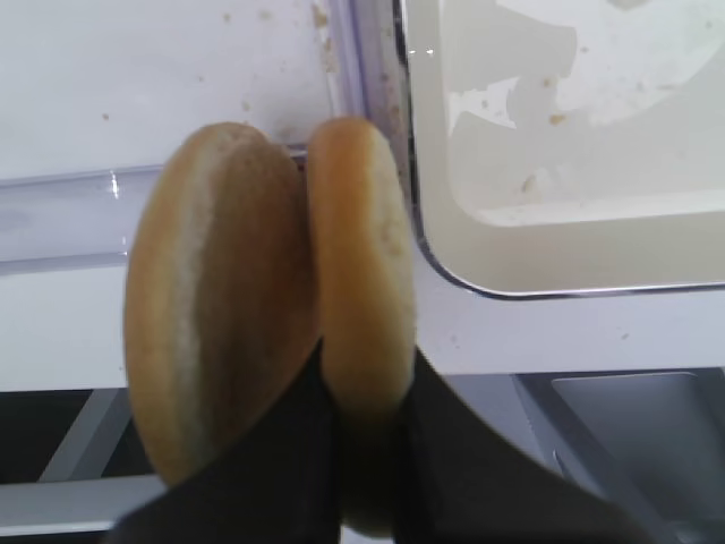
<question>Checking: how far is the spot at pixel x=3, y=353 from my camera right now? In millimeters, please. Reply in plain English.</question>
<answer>That's 230 mm.</answer>
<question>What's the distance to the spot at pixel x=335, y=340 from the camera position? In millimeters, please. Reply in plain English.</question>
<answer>The spot at pixel x=335, y=340 sits about 87 mm away.</answer>
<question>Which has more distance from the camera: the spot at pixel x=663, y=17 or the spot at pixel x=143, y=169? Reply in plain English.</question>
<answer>My answer is the spot at pixel x=143, y=169.</answer>
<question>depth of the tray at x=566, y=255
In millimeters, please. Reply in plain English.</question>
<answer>I'd estimate 170 mm.</answer>
